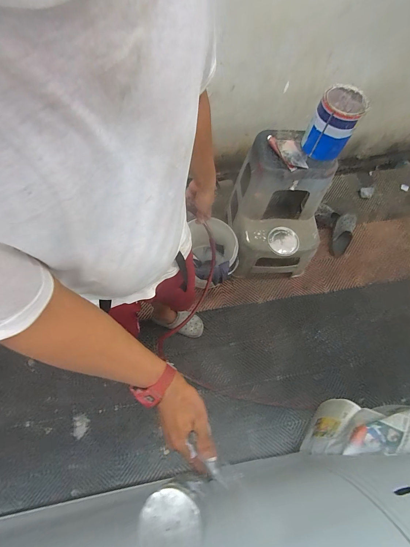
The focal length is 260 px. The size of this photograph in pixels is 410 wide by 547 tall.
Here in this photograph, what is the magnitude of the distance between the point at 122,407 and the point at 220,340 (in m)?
0.58

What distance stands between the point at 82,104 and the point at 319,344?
1.52m

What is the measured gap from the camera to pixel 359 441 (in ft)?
2.79

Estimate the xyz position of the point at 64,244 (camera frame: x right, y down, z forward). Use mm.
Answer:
(-149, -31, 273)

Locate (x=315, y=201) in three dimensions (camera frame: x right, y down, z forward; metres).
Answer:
(0.514, -0.335, 1.205)

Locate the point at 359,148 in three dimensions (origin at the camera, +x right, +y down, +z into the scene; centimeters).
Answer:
(102.8, -82.7, 171.5)

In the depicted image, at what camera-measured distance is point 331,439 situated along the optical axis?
957 mm

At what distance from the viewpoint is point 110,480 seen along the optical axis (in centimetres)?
110.1

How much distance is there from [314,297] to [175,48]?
153.4 centimetres

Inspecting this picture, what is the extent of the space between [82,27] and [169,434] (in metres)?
0.47

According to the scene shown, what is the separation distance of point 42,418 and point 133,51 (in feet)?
5.01

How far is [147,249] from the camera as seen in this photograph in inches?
15.44

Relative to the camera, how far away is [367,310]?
5.044 ft

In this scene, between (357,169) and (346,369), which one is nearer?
(346,369)

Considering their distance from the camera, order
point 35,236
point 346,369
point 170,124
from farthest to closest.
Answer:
1. point 346,369
2. point 170,124
3. point 35,236

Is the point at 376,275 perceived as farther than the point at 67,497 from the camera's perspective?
Yes

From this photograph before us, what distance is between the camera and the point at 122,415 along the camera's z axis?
47.52 inches

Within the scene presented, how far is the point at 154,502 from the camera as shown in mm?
320

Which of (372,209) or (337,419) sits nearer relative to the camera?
(337,419)

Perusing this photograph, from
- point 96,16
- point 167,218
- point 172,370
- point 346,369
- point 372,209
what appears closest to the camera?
point 96,16

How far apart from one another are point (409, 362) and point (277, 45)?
5.588ft

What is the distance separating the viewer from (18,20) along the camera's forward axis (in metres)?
0.14

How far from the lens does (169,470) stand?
1.18 meters
